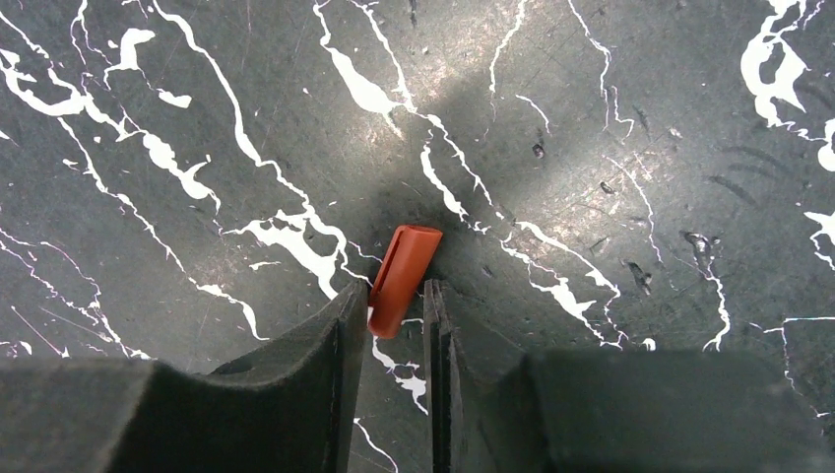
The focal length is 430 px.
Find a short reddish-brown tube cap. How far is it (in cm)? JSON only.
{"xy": [416, 240], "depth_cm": 13.8}
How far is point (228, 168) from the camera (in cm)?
14.7
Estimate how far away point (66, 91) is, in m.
0.14
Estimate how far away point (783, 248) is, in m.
0.14
